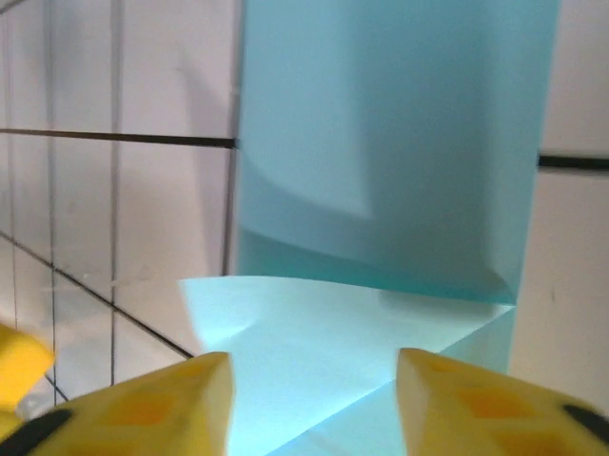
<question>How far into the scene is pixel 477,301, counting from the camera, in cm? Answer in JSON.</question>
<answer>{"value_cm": 9.5}</answer>
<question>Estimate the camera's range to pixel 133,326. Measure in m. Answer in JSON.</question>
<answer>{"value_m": 0.211}</answer>
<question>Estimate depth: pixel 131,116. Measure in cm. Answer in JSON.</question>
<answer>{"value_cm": 19.5}</answer>
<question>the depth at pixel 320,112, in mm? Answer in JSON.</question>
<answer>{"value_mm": 120}</answer>
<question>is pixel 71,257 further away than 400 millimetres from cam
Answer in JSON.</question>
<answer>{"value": false}</answer>
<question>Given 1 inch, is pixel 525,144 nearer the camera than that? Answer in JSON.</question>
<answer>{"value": false}</answer>
